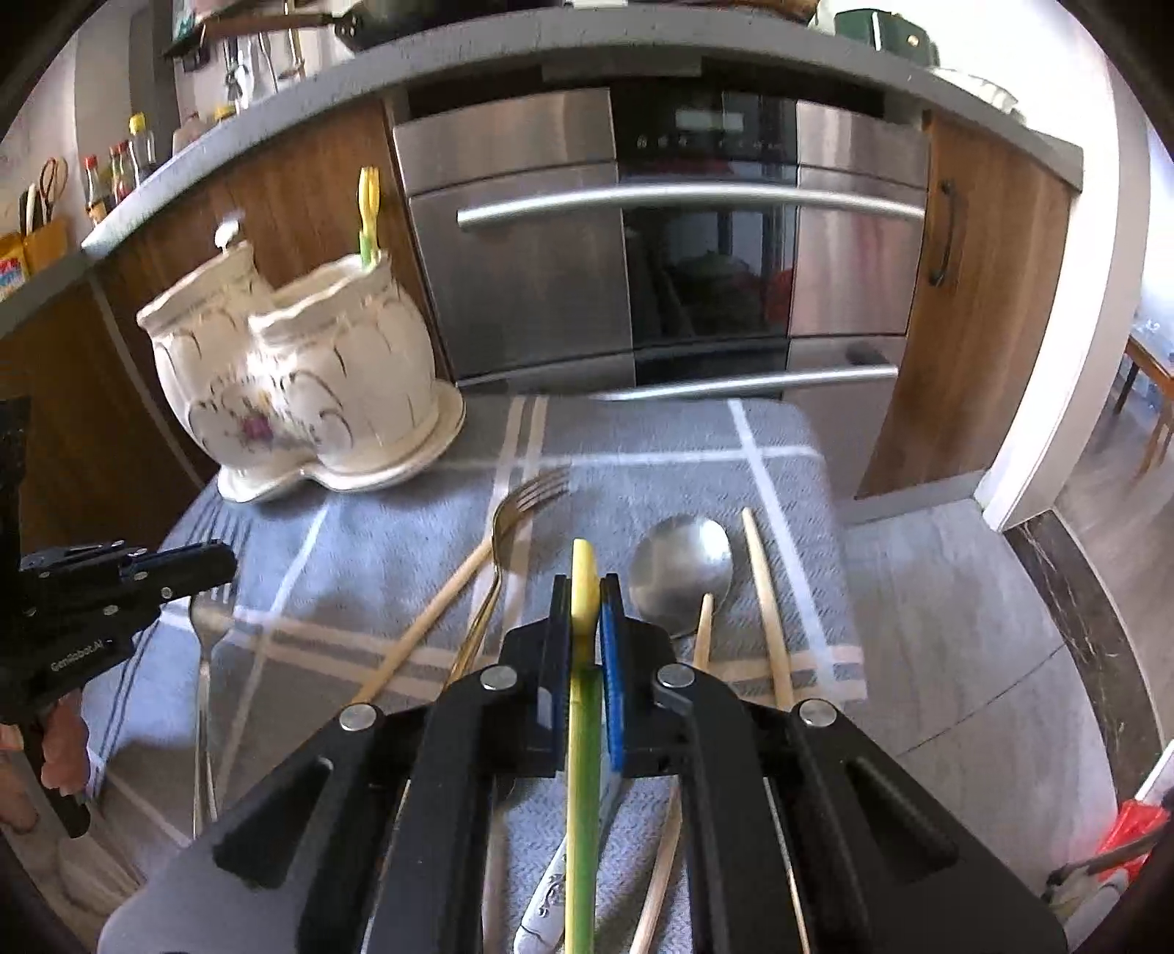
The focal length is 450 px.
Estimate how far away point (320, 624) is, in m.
0.179
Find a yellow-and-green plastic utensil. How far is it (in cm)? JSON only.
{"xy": [583, 772], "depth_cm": 9.9}
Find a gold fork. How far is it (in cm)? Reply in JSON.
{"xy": [514, 514], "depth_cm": 21.6}
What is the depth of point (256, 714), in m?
0.143
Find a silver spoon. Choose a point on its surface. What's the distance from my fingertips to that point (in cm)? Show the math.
Where the fingertips would meet: pixel (584, 605), depth ≈ 12.9 cm
Silver spoon: pixel (682, 573), depth ≈ 16.6 cm
Ahead = object depth − fingertip depth = 16.6 − 12.9 = 3.7 cm
Right of the fingertips ≈ 3.7 cm
Down from the fingertips ≈ -0.2 cm
Straight-line distance = √(ahead² + right² + down²) = √(3.7² + 3.7² + (-0.2)²) = 5.2 cm
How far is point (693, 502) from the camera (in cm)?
20.7
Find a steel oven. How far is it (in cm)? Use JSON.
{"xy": [698, 257], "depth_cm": 41.6}
